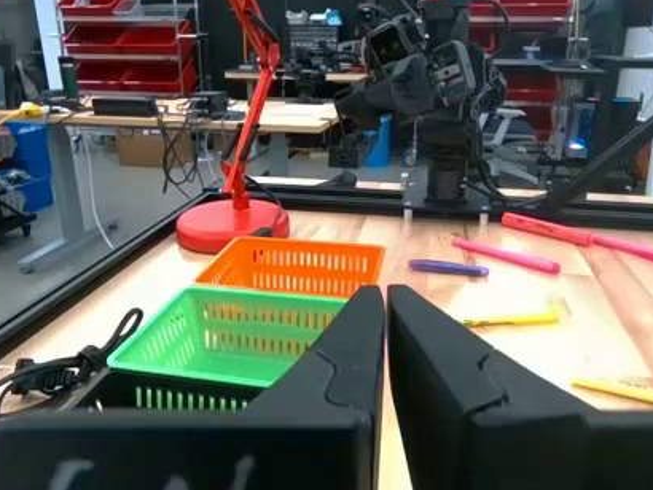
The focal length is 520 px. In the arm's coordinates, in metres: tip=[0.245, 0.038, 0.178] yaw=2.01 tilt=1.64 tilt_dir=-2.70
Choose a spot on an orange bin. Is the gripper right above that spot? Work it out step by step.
Orange bin: at (274, 264)
Where the gripper would land: below the picture
Gap right in the picture ≈ -0.075 m
Gap up in the picture ≈ 0.391 m
Picture right, in the arm's axes = (cos(yaw), sin(yaw)) = (cos(2.01), sin(2.01)) = (-0.425, 0.905)
Picture up, in the arm's axes = (-sin(yaw), cos(yaw)) = (-0.905, -0.425)
Move = gap right × picture right + gap up × picture up = -0.075 × (-0.425, 0.905) + 0.391 × (-0.905, -0.425) = (-0.322, -0.234) m
New position = tip + move = (0.245, 0.038) + (-0.322, -0.234) = (-0.077, -0.196) m
Length of the move = √((-0.322)² + (-0.234)²) = 0.398 m
Lined up (within 0.02 m)? 0.398 ≥ 0.02, so no
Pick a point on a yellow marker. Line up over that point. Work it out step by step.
Yellow marker: at (625, 390)
Where the gripper would land: below the picture
Gap right in the picture ≈ 0.203 m
Gap up in the picture ≈ 0.230 m
Picture right, in the arm's axes = (cos(yaw), sin(yaw)) = (cos(2.01), sin(2.01)) = (-0.425, 0.905)
Picture up, in the arm's axes = (-sin(yaw), cos(yaw)) = (-0.905, -0.425)
Move = gap right × picture right + gap up × picture up = 0.203 × (-0.425, 0.905) + 0.230 × (-0.905, -0.425) = (-0.294, 0.086) m
New position = tip + move = (0.245, 0.038) + (-0.294, 0.086) = (-0.049, 0.124) m
Length of the move = √((-0.294)² + 0.086²) = 0.306 m
Lined up before the move (within 0.02 m)? 0.306 ≥ 0.02, so no
